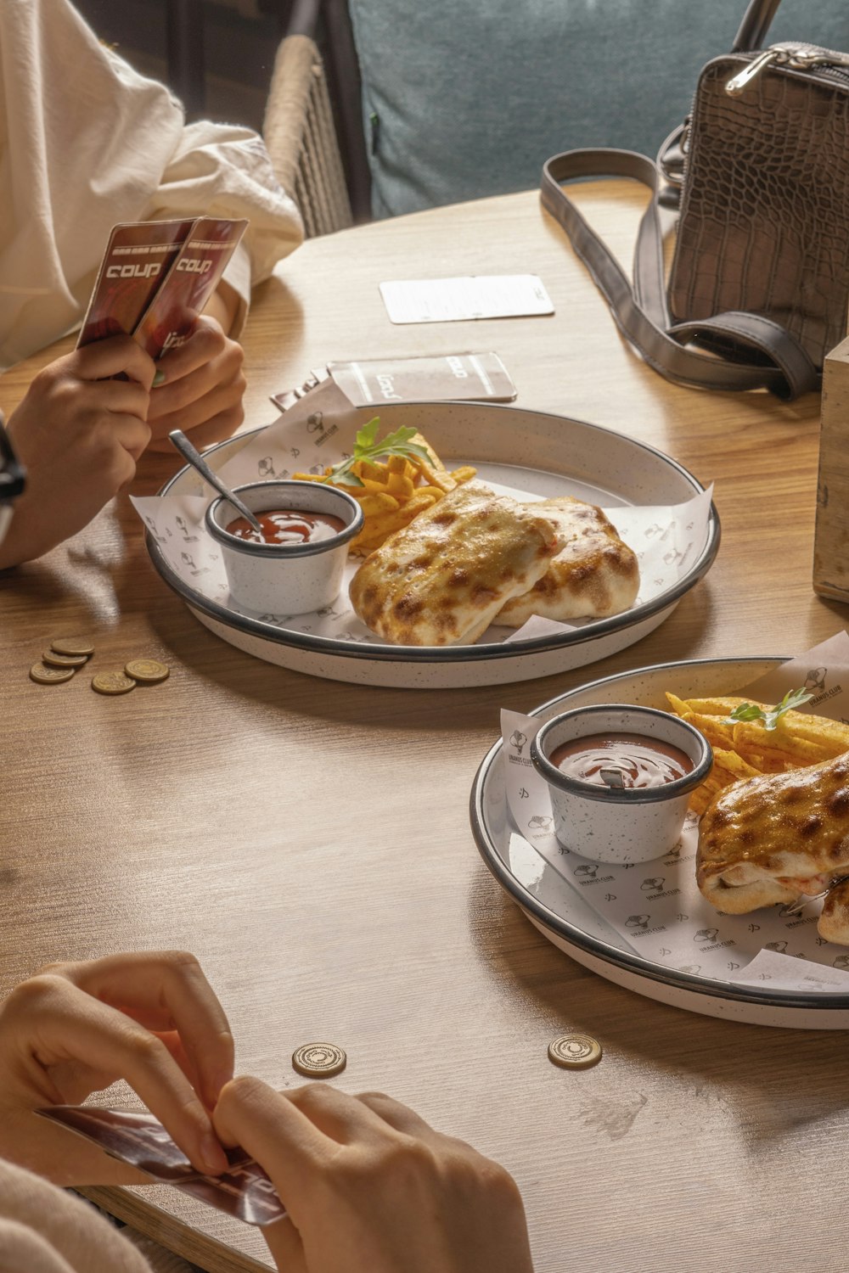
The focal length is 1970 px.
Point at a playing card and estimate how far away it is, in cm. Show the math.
Position in the image: (172, 1161)
Endpoints: (37, 1110), (284, 1212)
Size in pixels = sqrt((284 - 37)**2 + (1212 - 1110)**2) = 267 px
Actual size ~ 8.5 cm
Distance from the camera = focal length * actual size / size in pixels = 1970 * 8.5 / 267 = 62.7 cm
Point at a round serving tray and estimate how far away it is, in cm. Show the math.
Position in the image: (503, 463)
Endpoints: (203, 621), (696, 484)
Size in pixels = sqrt((696 - 203)**2 + (621 - 484)**2) = 512 px
Actual size ~ 26.3 cm
Distance from the camera = focal length * actual size / size in pixels = 1970 * 26.3 / 512 = 101.2 cm
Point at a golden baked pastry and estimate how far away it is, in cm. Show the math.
Position in the image: (452, 568)
Endpoints: (363, 621), (543, 517)
Size in pixels = sqrt((543 - 363)**2 + (621 - 517)**2) = 208 px
Actual size ~ 9.3 cm
Distance from the camera = focal length * actual size / size in pixels = 1970 * 9.3 / 208 = 88.1 cm
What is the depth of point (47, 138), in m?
1.207
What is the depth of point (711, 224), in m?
1.172
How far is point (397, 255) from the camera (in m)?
1.388
